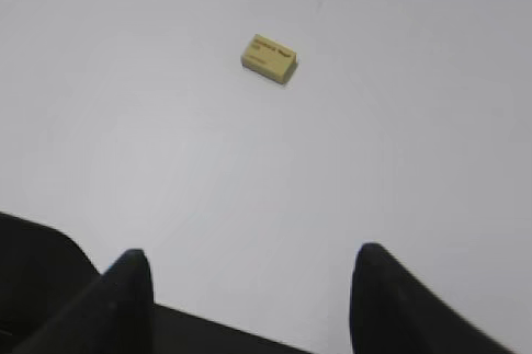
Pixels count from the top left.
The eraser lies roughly 259 mm from the fingertips.
